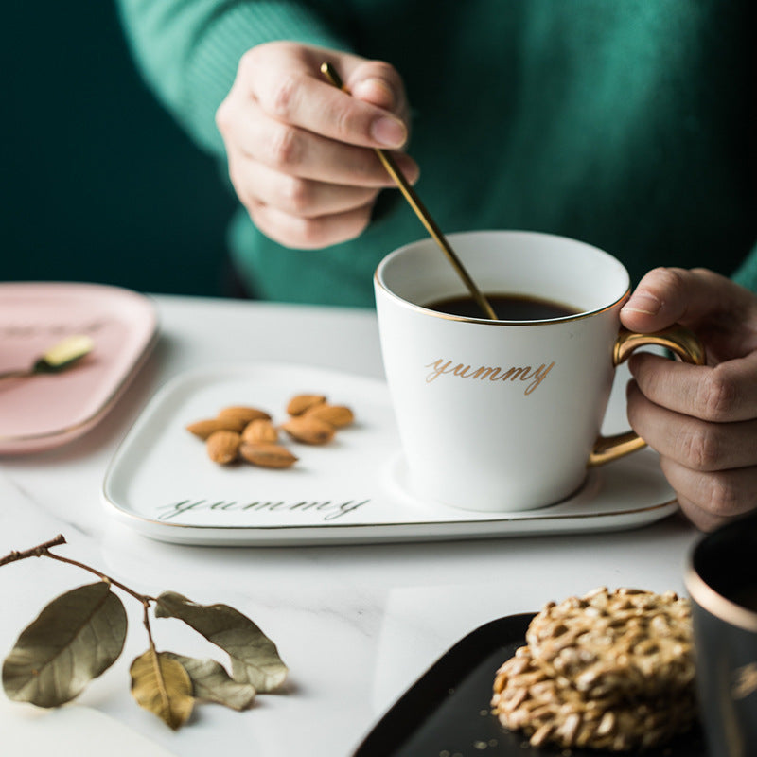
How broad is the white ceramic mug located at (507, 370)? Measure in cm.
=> about 9.6 cm
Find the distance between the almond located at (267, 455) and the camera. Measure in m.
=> about 0.524 m
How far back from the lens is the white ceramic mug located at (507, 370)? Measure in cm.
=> about 46.1 cm
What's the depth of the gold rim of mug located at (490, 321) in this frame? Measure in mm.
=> about 456 mm
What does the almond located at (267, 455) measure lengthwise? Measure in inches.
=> about 0.9 in
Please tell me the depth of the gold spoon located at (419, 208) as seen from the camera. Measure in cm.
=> about 50.8 cm
